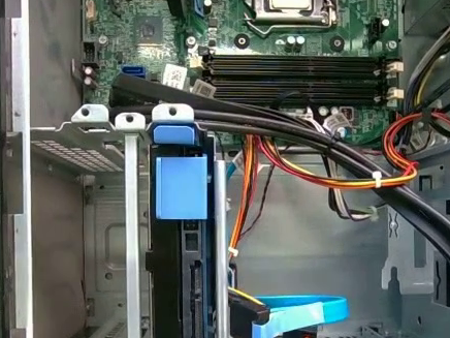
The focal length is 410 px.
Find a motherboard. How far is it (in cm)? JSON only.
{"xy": [293, 42], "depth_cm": 31.0}
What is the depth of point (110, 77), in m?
0.31
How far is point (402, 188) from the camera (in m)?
0.24
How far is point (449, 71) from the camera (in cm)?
32.9
